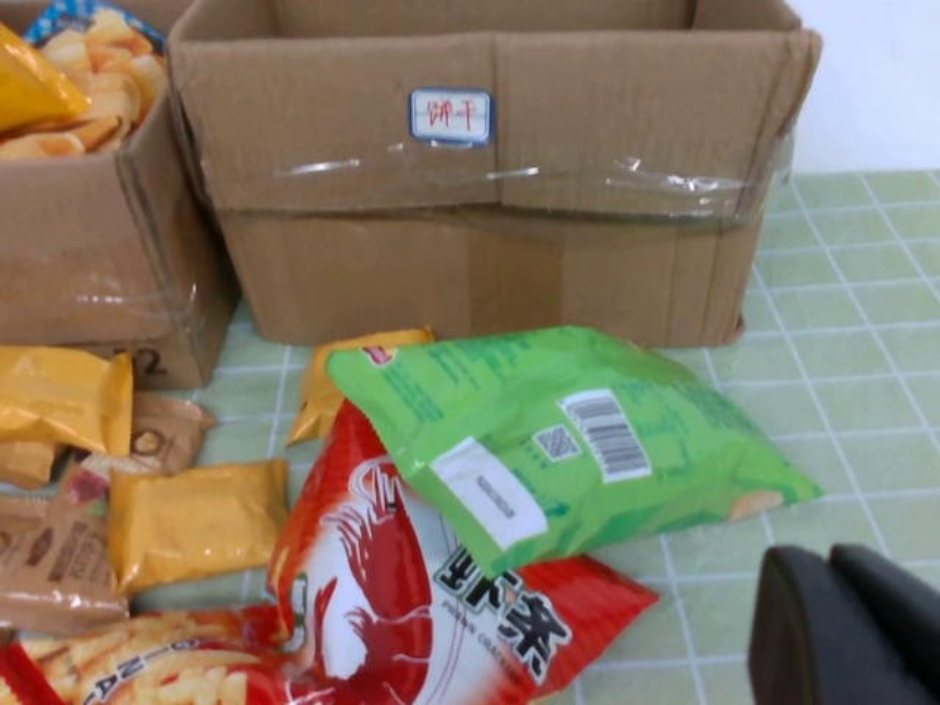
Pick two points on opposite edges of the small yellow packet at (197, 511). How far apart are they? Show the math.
True span ≈ 5.3 cm
Endpoints: (194, 469), (204, 578)
Span in the image = √((204 - 194)² + (578 - 469)²) = 109 px
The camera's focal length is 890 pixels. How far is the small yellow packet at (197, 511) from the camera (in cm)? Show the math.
Distance from the camera = focal length · true span / span in the image = 890 · 5.3 / 109 = 43.3 cm
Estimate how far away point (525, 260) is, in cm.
46.2
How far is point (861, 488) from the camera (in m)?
0.426
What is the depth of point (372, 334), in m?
0.508
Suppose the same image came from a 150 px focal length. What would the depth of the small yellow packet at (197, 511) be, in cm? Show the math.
Distance from the camera = focal length · true span / span in the image = 150 · 5.3 / 109 = 7.3 cm
